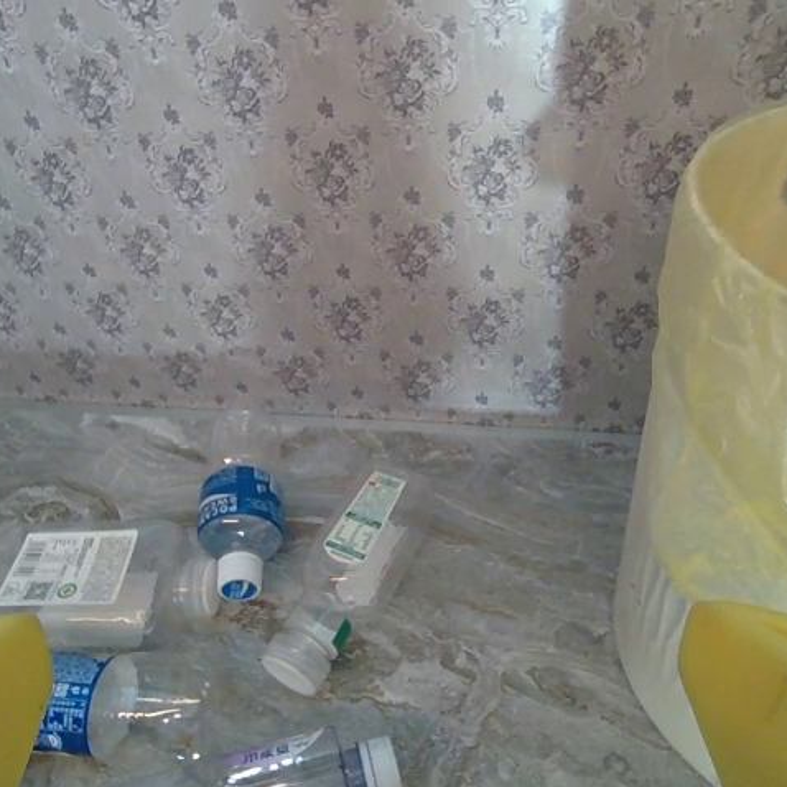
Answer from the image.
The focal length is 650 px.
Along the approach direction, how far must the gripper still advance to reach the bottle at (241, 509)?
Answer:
The bottle at (241, 509): 30.8 cm.
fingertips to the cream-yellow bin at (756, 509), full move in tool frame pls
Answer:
Shift 13.2 cm to the right, 5.3 cm down and 10.6 cm forward.
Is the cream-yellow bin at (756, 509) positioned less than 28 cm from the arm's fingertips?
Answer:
Yes
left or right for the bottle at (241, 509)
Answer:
Pretty sure it's left.
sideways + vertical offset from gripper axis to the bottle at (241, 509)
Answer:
The in-plane displacement from the gripper axis to the bottle at (241, 509) amounts to 8.2 cm to the left and 19.5 cm down.
